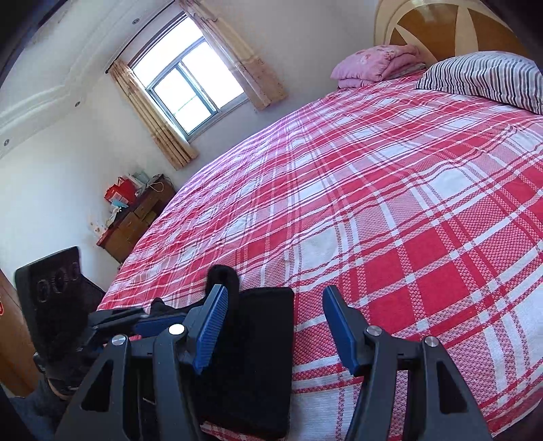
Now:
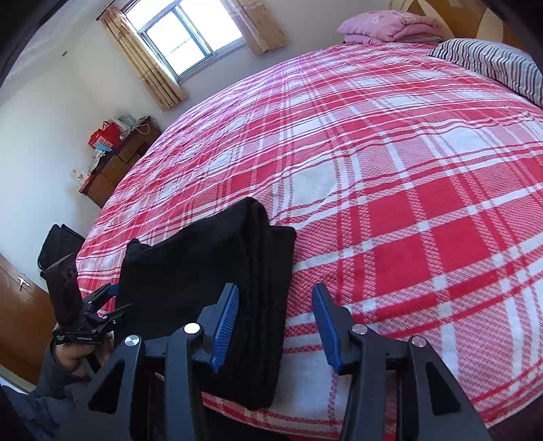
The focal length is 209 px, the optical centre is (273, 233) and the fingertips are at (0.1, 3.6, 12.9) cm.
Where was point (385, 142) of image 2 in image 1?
[379, 202]
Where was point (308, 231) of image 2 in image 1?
[316, 292]
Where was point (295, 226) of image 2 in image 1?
[303, 288]
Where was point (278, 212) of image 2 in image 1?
[290, 276]
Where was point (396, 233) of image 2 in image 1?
[387, 288]
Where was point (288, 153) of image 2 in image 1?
[296, 219]
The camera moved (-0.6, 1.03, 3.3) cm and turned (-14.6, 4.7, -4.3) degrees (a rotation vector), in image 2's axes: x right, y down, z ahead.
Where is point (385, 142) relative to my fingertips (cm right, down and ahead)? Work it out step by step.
Match in image 1: (379, 202)
Lens distortion: too large to triangulate
Depth by eye ≈ 17.1 cm
Right of the camera ≈ 11.1 cm
Down from the camera ≈ -9.0 cm
From the fingertips = (right, down, depth) − fingertips = (11.1, -9.0, 17.1) − (0.1, 3.6, 12.9) = (11.0, -12.6, 4.2) cm
If I closed now, would that point be between the fingertips? no
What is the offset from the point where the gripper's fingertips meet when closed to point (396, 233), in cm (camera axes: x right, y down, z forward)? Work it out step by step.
Match in image 1: (387, 288)
Lens distortion: large, but it mostly cancels out here
Without the rotation = (387, 288) rotated by (14.6, -4.7, 4.3) degrees = (360, 240)
Disparity in x = 360 − 396 = -36 px
Pixels from centre = 360 − 273 = 87 px
Depth = (focal length × move right − pixels from centre × move ahead) ÷ disparity = (209 × (-0.6) − 87 × 3.3) ÷ (-36) = (-125.4 − 287.1) ÷ (-36) = -412.5 ÷ (-36) = 11.5 cm
Right of the camera ≈ 7.7 cm
Down from the camera ≈ 0.0 cm
From the fingertips = (right, down, depth) − fingertips = (7.7, 0.0, 11.5) − (0.1, 3.6, 12.9) = (7.6, -3.6, -1.4) cm
If I closed now, would that point be between the fingertips? no
